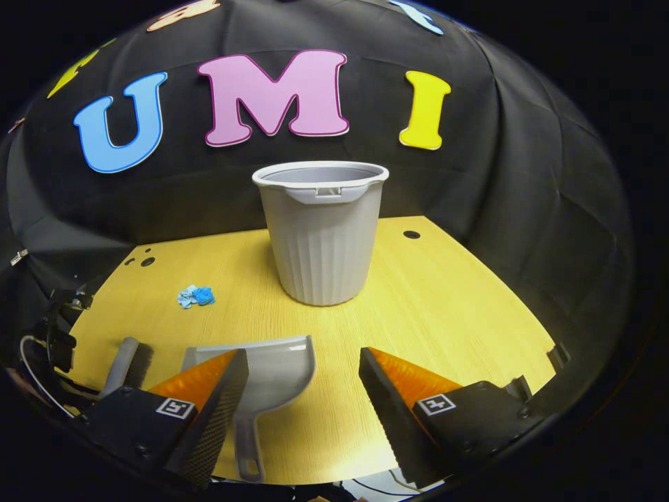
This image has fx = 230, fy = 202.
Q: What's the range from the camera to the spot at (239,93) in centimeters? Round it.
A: 32 cm, roughly.
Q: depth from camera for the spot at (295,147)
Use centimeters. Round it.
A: The depth is 45 cm.
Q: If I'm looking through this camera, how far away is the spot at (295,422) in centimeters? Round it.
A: The camera is 19 cm from the spot at (295,422).
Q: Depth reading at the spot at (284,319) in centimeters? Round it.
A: 35 cm from the camera.
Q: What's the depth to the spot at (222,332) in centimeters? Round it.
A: I'd say 31 cm.
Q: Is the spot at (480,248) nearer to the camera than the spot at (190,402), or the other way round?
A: The spot at (190,402) is nearer the lens.
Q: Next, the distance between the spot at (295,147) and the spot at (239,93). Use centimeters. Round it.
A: That's roughly 20 cm.
